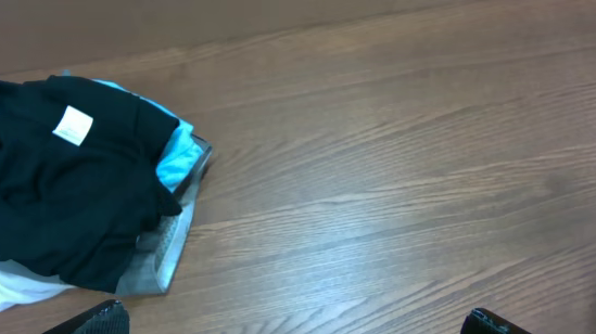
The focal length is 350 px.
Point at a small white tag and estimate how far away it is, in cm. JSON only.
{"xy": [72, 126], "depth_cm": 35.4}
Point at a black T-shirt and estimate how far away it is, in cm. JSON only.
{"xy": [58, 183], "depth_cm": 36.0}
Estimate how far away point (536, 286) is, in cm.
52.7
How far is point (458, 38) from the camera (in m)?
0.71
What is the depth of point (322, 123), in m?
0.63
